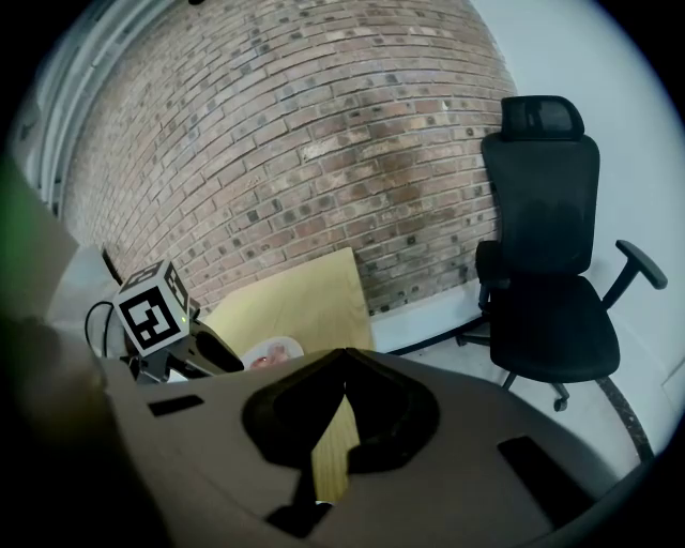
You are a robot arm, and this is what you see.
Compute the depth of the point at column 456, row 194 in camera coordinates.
around 20.8 in
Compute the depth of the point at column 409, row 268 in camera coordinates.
around 26.3 in
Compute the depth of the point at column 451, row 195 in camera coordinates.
around 20.9 in
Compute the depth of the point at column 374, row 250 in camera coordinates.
around 24.6 in
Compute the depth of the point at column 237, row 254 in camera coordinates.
around 23.6 in
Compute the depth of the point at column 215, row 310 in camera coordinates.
around 21.5 in
